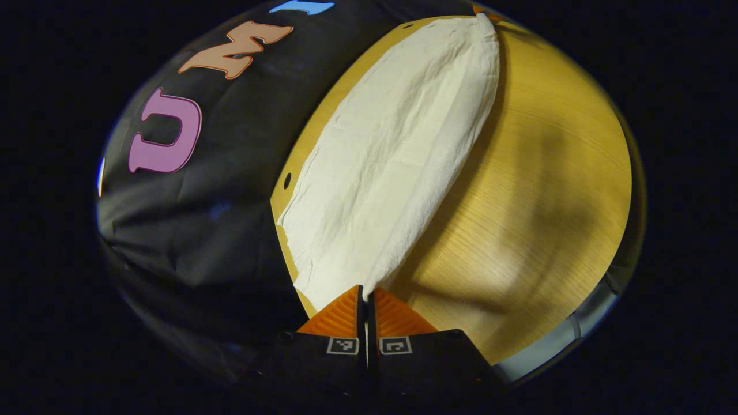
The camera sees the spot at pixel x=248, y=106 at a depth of 37.6 cm.
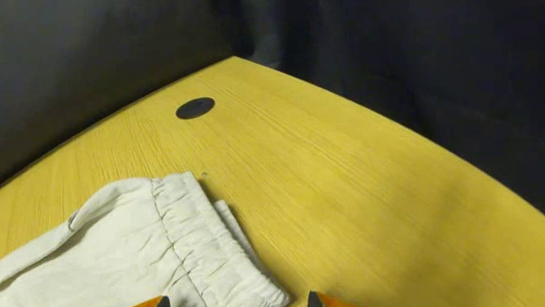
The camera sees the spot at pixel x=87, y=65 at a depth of 39.5 cm.
